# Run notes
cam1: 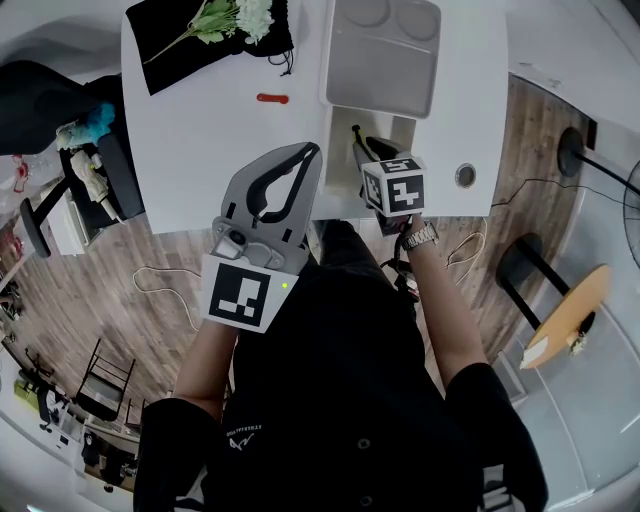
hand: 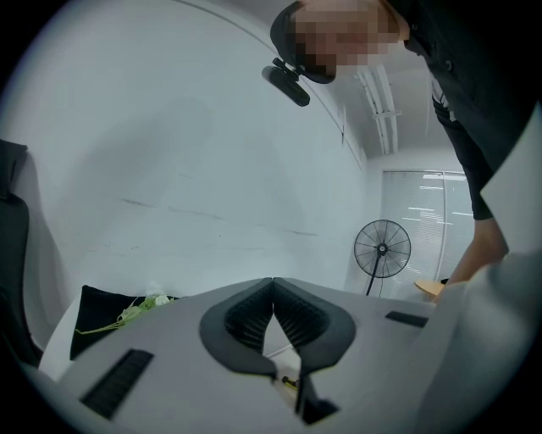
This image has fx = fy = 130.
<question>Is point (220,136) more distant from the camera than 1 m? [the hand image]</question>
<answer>No.</answer>
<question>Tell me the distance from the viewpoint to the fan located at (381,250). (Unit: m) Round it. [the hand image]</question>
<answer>Looks like 1.31 m.</answer>
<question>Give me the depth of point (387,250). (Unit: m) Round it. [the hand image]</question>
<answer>Looks like 1.27 m.</answer>
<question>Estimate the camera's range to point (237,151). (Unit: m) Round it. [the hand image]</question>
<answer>Roughly 0.45 m.</answer>
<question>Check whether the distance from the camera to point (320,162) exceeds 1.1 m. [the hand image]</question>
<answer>No.</answer>
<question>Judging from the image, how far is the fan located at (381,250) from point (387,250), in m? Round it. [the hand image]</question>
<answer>It comes to 0.08 m.</answer>
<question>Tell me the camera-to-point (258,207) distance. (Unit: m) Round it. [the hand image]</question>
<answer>About 0.54 m from the camera.</answer>
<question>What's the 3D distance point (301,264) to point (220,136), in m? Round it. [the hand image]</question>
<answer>It's about 0.80 m.</answer>
